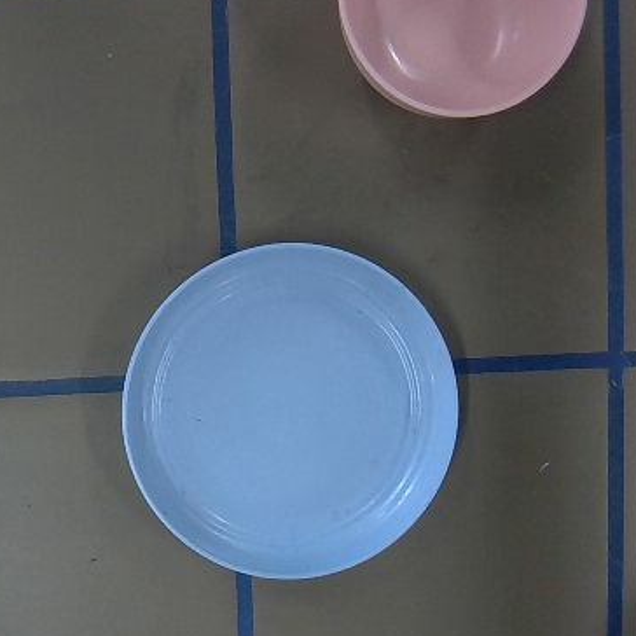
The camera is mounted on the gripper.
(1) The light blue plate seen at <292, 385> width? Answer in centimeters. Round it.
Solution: 20 centimeters
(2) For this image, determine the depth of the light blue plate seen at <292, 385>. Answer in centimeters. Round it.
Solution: 50 centimeters
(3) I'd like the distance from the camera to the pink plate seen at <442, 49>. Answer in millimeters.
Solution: 483 millimeters
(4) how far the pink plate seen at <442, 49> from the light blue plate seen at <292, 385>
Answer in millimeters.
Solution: 218 millimeters
